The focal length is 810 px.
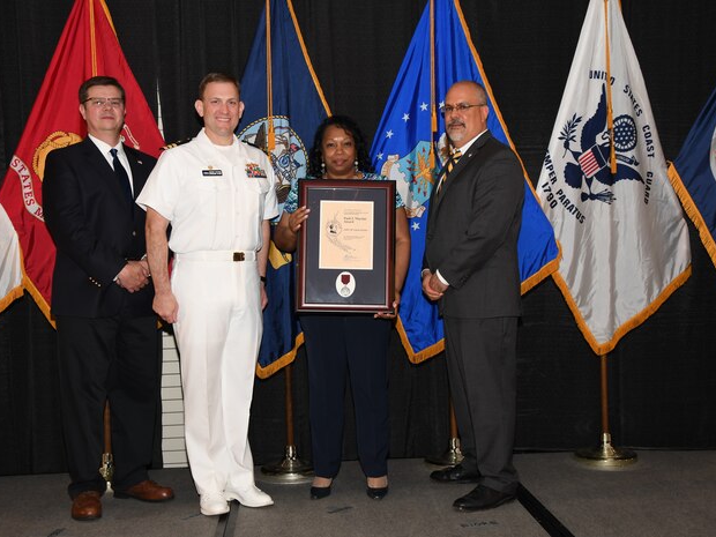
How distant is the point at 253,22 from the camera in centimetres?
461

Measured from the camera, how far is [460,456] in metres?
4.48

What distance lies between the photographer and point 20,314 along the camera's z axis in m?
4.54

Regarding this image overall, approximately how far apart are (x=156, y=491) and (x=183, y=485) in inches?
13.6

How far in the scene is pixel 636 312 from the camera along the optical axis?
4.50 m

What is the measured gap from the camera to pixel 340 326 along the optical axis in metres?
3.80

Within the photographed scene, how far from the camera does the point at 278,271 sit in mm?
4395

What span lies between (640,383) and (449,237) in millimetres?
1941

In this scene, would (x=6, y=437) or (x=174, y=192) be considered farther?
(x=6, y=437)

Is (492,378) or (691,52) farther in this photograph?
(691,52)

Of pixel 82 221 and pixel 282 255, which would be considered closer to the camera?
pixel 82 221

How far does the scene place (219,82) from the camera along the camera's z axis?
11.4 feet

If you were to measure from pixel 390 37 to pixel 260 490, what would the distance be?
2.63 meters

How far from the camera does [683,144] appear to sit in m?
4.67

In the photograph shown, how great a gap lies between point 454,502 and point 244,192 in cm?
169

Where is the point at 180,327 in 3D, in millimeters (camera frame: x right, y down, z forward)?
(-781, 260, 3547)

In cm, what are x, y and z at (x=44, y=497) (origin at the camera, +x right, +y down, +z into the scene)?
(-159, 116, 408)

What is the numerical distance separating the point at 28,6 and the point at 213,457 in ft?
8.90

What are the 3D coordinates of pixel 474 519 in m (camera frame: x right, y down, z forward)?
(0.51, 1.09, 3.52)

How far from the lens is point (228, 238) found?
3506 mm

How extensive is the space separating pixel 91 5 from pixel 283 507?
9.06 feet
